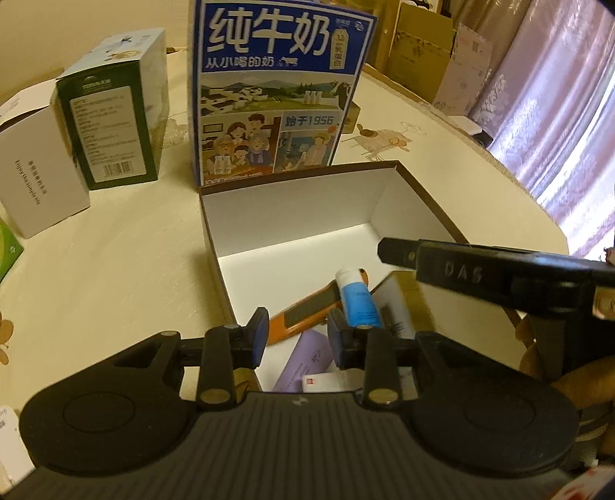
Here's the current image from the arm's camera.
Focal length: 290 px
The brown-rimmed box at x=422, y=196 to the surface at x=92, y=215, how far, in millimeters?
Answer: ~461 mm
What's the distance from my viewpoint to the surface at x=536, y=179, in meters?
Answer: ~1.175 m
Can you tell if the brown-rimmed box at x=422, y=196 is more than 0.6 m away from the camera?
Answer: no
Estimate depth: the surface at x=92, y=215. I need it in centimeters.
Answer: ~34.9 cm
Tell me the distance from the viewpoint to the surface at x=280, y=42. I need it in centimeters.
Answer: ~27.2 cm
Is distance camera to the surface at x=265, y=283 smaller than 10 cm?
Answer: no
